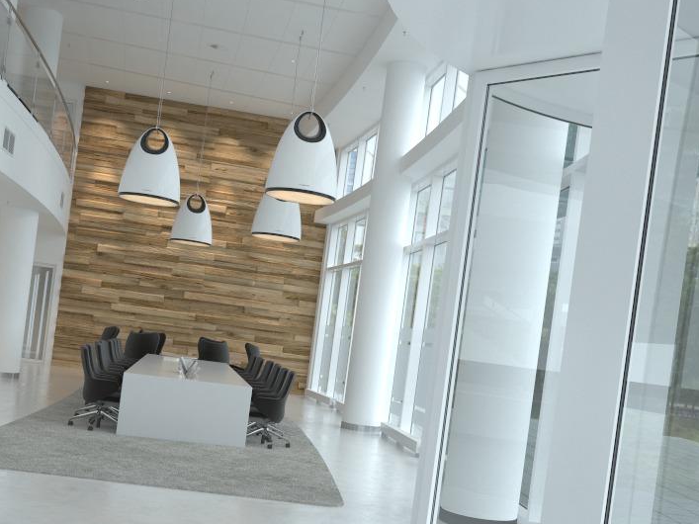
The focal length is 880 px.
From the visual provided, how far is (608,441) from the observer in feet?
7.26

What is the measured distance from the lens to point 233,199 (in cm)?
2169

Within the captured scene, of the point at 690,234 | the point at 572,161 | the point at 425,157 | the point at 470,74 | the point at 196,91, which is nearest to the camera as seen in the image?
the point at 690,234

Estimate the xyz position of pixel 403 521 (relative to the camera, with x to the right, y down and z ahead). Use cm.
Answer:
(45, 214, 707)

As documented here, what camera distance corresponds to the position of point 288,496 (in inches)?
293

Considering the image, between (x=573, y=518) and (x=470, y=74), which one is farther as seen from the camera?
(x=470, y=74)

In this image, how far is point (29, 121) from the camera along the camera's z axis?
521 inches

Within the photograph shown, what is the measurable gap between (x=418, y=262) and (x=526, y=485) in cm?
1014

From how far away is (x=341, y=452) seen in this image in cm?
1115

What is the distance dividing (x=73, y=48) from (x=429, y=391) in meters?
15.5

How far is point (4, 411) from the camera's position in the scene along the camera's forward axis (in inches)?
429

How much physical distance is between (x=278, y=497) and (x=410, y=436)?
520cm

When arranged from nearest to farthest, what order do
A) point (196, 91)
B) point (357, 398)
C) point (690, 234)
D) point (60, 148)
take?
point (690, 234)
point (357, 398)
point (60, 148)
point (196, 91)

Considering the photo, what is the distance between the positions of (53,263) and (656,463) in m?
20.4

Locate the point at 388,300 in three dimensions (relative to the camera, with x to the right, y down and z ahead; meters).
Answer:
(0.64, 0.63, 14.54)

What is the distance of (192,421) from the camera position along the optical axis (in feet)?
33.4

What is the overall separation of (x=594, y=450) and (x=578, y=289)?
0.43m

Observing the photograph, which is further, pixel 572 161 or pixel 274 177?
pixel 274 177

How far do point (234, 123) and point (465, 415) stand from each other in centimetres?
1764

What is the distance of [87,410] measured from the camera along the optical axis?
12.0m

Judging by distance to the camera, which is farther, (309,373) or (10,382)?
(309,373)

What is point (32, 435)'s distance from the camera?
9.11 m

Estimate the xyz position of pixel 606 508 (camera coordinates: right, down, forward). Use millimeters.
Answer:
(663, 634, 2208)
